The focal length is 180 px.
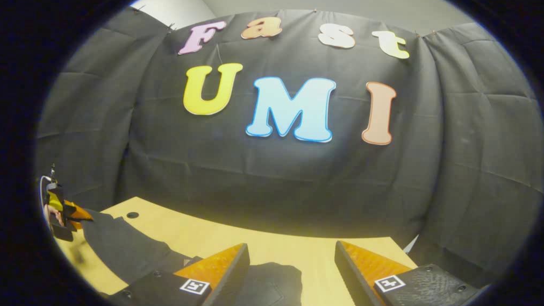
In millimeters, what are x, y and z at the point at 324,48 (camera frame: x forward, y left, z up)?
(694, -233, 591)

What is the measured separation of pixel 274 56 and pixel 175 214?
0.92m

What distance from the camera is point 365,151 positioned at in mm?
637

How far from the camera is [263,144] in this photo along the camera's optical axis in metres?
0.72

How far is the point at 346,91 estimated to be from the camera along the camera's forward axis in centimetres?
65.8

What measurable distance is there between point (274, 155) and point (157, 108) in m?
0.80

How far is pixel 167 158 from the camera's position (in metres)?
0.83

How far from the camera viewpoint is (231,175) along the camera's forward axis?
74.7 cm

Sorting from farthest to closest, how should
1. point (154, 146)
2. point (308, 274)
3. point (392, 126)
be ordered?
point (154, 146) > point (392, 126) > point (308, 274)

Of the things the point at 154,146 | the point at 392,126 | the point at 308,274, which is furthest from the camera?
the point at 154,146

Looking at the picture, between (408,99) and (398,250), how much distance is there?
2.395 ft

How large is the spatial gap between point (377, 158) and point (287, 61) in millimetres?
644

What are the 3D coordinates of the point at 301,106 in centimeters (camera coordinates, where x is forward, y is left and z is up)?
(69.0, -11.5, 21.6)

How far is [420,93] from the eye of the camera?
572 mm

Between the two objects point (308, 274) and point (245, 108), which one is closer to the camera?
point (308, 274)

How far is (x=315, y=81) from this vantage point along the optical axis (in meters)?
0.68

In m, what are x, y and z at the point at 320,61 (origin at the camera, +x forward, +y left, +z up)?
(0.695, -0.206, 0.493)

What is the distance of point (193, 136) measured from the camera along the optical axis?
2.632 ft

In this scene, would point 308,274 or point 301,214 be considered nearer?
point 308,274

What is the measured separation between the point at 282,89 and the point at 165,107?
0.68 meters

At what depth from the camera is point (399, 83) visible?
604mm

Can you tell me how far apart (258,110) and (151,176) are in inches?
29.41
